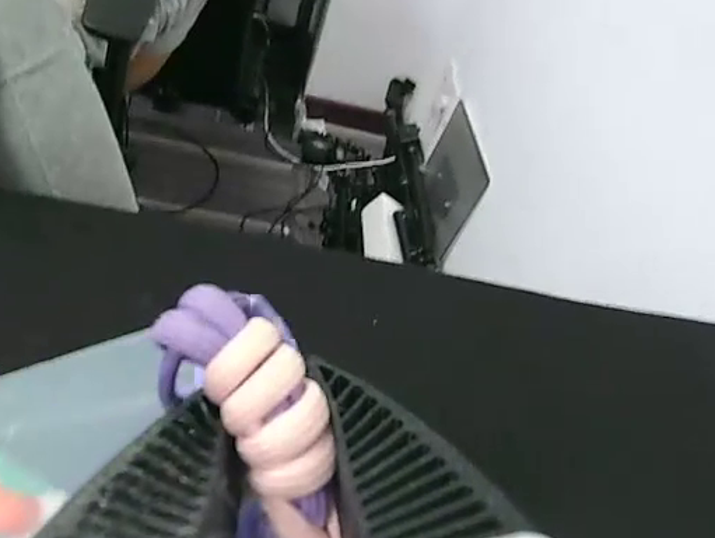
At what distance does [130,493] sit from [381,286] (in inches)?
11.72

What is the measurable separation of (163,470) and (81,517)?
0.52 inches

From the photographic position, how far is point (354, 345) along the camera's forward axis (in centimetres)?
35.1

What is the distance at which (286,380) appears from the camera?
0.111m

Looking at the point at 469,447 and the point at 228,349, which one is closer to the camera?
the point at 228,349

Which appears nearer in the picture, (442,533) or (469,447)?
(442,533)

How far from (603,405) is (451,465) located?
304 millimetres

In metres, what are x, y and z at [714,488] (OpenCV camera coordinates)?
(0.192, 0.118, 0.353)

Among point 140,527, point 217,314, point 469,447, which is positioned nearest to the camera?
point 140,527

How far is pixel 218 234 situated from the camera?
37.9 centimetres

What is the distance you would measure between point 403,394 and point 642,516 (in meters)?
0.134

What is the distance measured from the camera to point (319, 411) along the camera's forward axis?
11.2cm

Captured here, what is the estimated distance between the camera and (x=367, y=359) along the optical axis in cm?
34.7

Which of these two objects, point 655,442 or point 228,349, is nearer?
point 228,349

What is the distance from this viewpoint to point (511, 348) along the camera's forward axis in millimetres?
380

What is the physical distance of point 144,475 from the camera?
0.309 ft

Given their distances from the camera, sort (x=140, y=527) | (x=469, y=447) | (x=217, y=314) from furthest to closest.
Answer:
(x=469, y=447) > (x=217, y=314) > (x=140, y=527)

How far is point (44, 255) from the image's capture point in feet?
1.116

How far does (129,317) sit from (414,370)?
15.5 centimetres

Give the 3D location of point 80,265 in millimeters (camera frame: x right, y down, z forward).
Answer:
(-151, -2, 342)

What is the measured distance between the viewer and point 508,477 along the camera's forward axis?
0.324 metres

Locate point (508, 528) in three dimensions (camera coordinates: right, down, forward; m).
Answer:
(0.020, 0.035, 0.087)
